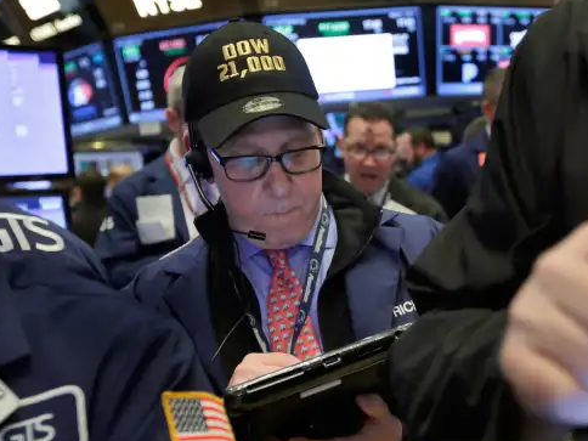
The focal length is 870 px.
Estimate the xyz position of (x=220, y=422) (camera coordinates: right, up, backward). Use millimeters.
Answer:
(-110, -301, -1302)

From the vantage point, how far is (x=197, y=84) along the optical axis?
1.88 metres

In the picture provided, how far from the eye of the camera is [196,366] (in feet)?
4.44

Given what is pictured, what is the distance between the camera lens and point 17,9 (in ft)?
16.1

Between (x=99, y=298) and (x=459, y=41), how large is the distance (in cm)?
365

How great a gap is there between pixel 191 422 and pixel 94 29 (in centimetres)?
387

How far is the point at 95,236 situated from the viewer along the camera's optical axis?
167 inches

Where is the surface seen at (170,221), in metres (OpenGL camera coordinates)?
(-0.43, 0.00, -3.03)

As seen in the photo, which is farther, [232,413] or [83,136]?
[83,136]

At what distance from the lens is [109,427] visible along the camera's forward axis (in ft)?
4.11

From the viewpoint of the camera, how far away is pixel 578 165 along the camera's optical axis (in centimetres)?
75

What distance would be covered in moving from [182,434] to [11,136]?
6.17ft

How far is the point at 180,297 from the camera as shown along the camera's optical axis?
1.78 metres

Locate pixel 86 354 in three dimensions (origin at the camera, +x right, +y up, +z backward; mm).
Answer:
(-296, -191, -1254)

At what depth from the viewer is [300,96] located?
1.81 metres

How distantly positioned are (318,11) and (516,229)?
12.1ft

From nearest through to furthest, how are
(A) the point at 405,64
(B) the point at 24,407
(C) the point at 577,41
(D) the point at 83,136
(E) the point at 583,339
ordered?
1. (E) the point at 583,339
2. (C) the point at 577,41
3. (B) the point at 24,407
4. (A) the point at 405,64
5. (D) the point at 83,136

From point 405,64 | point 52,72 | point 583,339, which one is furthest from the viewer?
point 405,64

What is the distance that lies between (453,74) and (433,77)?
13 centimetres

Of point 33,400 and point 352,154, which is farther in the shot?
point 352,154

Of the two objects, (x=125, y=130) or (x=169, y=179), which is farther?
(x=125, y=130)

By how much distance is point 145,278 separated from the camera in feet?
6.18

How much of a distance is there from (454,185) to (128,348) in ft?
10.1
